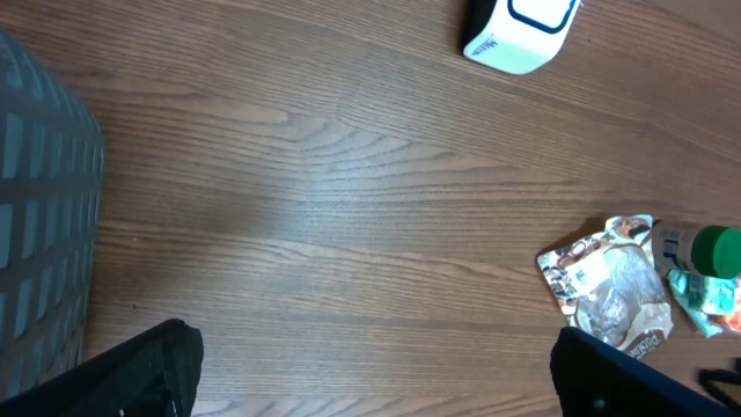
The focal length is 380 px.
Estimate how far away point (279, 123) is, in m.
0.36
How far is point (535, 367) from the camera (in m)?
0.48
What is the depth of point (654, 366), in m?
0.56
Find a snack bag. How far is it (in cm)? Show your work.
Position in the image: (603, 279)
Opposite edges: (567, 318), (655, 273)
Apparent size = √((655 - 567)² + (318 - 273)²) = 99 px
Physical size ≈ 12.1 cm
Distance from the camera = focal length × physical size / apparent size = 380 × 12.1 / 99 = 46.4 cm
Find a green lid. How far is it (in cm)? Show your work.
Position in the image: (716, 248)
Opposite edges: (716, 226), (716, 276)
Apparent size = 276 - 226 = 50 px
Physical size ≈ 6.1 cm
Distance from the camera = focal length × physical size / apparent size = 380 × 6.1 / 50 = 46.4 cm
